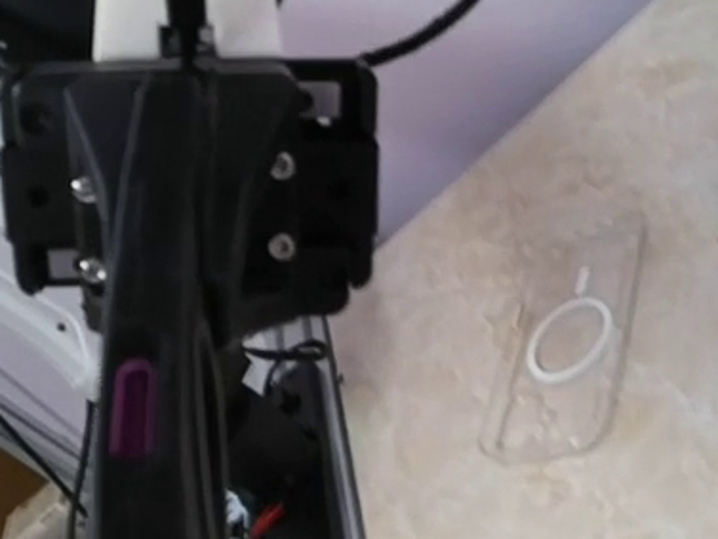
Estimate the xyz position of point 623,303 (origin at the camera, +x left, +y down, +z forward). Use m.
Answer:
(-0.142, 0.018, 0.513)

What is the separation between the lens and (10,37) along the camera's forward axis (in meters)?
0.30

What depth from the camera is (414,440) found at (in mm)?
573

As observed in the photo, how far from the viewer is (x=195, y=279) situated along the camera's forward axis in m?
0.15

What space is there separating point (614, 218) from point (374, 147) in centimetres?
34.4

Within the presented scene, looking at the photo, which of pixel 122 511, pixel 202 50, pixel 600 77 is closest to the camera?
pixel 122 511

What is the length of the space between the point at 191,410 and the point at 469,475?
0.41 metres

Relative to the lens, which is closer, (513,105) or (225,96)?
(225,96)

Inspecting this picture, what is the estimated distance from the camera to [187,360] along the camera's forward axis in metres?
0.13

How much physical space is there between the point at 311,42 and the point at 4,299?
1.064 feet

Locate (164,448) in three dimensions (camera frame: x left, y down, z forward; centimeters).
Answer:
(2.4, 2.2, 11.7)

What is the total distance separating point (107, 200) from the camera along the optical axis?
19.8cm

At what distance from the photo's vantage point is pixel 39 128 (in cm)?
23.8

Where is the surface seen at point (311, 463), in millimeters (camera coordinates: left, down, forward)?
(30, 125, 620)

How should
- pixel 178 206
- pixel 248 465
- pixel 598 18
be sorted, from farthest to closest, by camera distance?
pixel 598 18
pixel 248 465
pixel 178 206

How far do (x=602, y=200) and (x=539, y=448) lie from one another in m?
0.17

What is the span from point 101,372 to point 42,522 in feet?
2.79

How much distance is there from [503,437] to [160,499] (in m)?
0.42

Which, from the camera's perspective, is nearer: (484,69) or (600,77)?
(600,77)

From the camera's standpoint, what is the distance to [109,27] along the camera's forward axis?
9.61 inches

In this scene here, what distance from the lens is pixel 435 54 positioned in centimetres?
74.5

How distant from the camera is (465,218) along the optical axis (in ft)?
2.28

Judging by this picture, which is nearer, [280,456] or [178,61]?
[178,61]
